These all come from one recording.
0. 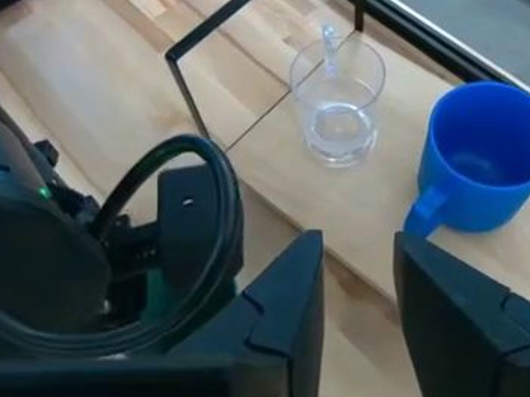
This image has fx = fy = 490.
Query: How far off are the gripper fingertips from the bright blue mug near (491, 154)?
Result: about 302 millimeters
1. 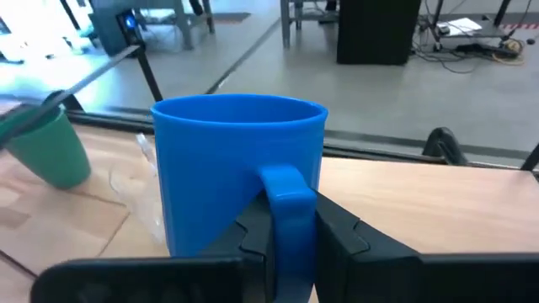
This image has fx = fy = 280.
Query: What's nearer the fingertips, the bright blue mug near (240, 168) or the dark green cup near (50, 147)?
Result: the bright blue mug
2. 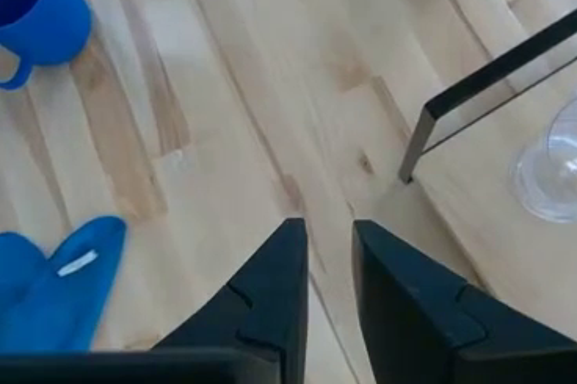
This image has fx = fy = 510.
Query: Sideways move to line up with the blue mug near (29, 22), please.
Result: left by 228 millimeters
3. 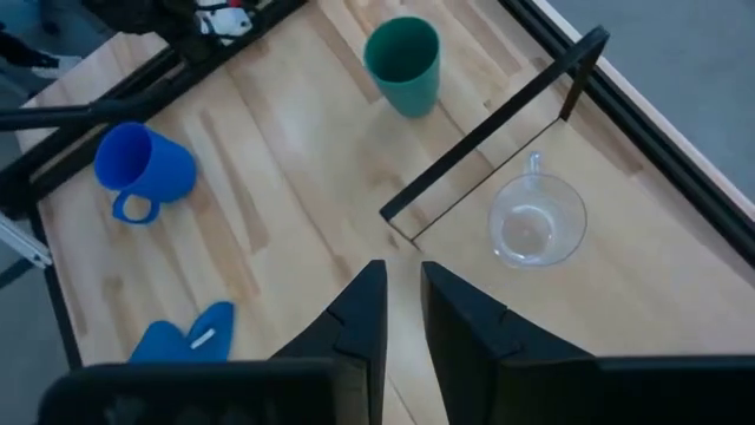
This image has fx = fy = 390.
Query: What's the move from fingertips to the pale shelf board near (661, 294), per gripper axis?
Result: right by 242 millimeters, down by 132 millimeters and forward by 194 millimeters
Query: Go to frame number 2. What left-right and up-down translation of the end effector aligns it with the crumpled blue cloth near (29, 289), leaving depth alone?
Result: left by 235 millimeters and down by 204 millimeters
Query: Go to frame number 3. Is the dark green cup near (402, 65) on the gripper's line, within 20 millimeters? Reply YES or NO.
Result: NO
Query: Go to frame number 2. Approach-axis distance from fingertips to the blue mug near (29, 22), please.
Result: about 332 millimeters
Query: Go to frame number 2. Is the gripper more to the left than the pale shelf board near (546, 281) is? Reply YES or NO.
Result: YES
